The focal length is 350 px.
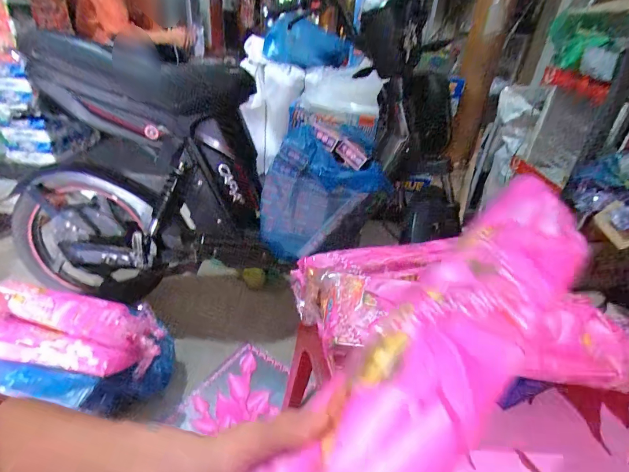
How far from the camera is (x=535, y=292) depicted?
22.6 centimetres

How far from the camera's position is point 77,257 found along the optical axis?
103.0cm

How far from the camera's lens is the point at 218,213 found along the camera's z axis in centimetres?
103.5

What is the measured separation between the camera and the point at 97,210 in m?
1.062

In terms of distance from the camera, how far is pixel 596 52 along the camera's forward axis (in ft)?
3.378

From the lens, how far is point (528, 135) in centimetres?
151.6

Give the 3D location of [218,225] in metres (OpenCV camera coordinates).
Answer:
(-0.286, -0.032, 1.049)

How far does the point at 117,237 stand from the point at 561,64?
1634mm

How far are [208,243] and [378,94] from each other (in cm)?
72.3

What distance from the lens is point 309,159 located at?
3.091 feet

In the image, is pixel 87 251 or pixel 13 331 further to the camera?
pixel 87 251

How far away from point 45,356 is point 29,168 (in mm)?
1549

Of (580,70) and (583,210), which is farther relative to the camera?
(580,70)

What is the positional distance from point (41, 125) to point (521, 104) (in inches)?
87.65

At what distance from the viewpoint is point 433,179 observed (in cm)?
114.0

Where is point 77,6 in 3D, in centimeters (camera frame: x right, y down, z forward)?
(-128.9, -124.8, 190.4)

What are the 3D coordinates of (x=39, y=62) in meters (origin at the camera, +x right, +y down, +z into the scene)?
(-0.677, -0.427, 0.862)

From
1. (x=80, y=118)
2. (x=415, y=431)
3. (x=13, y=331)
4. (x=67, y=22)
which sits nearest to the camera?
(x=415, y=431)

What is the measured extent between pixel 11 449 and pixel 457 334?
36.2 cm

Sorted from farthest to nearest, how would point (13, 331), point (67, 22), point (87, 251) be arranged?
point (67, 22), point (87, 251), point (13, 331)

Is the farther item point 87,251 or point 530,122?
point 530,122

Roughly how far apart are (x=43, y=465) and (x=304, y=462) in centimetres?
24.9

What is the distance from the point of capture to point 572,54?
1.171m
